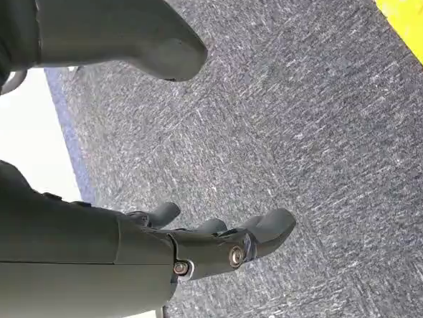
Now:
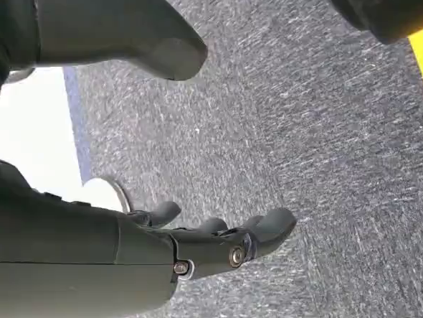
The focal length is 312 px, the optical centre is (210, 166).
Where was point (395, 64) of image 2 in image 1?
[409, 85]
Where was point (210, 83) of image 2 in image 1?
[218, 139]
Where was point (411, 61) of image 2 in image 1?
out of view
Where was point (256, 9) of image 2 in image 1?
[251, 60]
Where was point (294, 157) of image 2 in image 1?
[324, 198]
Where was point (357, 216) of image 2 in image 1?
[413, 251]
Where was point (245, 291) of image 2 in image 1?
out of view
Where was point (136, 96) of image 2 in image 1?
[145, 165]
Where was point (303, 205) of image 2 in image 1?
[347, 249]
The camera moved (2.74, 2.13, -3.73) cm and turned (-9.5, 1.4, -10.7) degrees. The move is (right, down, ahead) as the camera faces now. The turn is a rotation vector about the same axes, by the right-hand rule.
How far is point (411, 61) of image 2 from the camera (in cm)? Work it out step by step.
In image 1: out of view, so can't triangulate
Estimated depth ≈ 52.9 cm
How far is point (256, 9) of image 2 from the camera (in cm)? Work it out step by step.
In image 1: (251, 60)
Lens distortion: small
Without the rotation = (251, 60) rotated by (9.5, -1.4, 10.7) degrees = (271, 9)
Shift in x = 271 - 256 = 15 px
Pixels from centre = 271 - 210 = 61 px
Depth = (focal length * move right - pixels from centre * move ahead) / shift = (312 * 2.74 - 61 * (-3.73)) / 15 = (854.88 - (-227.53)) / 15 = 1082.41 / 15 = 72.2 cm
